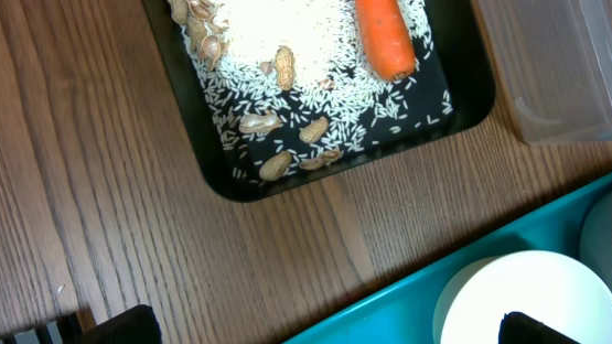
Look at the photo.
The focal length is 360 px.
the black tray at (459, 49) L/R of the jaws = right
Image up/down needed from the gripper axis for the black tray = up
axial distance tip to the black tray (m) = 0.189
